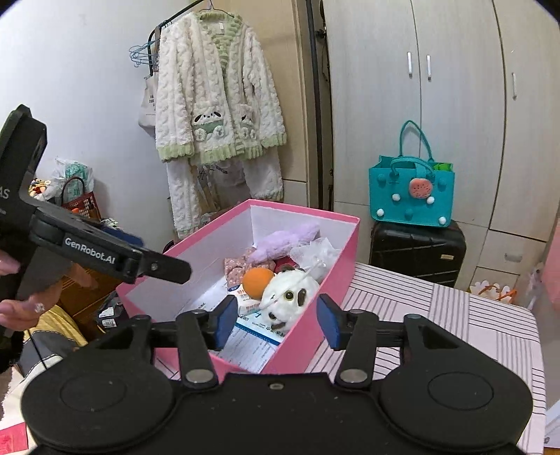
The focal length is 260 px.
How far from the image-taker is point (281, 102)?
43.91 inches

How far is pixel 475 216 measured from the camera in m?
0.826

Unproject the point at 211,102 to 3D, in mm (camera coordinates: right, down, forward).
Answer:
(-241, -522, 848)

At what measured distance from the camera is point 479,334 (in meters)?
0.285

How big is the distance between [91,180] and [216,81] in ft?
2.560

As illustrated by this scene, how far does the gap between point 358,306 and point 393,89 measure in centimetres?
83.6

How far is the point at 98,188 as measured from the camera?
113.9 centimetres

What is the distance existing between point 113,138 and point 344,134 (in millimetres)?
1165

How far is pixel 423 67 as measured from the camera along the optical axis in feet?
2.206

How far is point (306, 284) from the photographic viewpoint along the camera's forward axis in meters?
0.303

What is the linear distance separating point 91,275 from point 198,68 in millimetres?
933

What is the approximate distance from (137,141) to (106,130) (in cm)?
21.1

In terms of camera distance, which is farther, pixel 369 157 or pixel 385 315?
pixel 369 157

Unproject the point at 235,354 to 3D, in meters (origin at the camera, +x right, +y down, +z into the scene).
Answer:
(-0.052, 0.142, 0.311)

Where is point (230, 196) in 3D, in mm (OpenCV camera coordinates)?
(-277, -280, 1536)

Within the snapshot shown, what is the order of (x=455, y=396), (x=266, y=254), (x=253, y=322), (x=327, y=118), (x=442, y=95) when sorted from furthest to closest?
(x=327, y=118) > (x=442, y=95) > (x=266, y=254) > (x=253, y=322) > (x=455, y=396)

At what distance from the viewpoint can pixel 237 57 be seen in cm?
87.2

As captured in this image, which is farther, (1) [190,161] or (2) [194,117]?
(1) [190,161]

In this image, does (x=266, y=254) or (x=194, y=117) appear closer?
(x=266, y=254)

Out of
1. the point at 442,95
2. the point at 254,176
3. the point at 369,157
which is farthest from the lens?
the point at 254,176

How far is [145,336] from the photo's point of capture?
0.073 meters

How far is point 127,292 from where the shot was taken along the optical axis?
0.280m

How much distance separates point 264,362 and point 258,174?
1064 millimetres
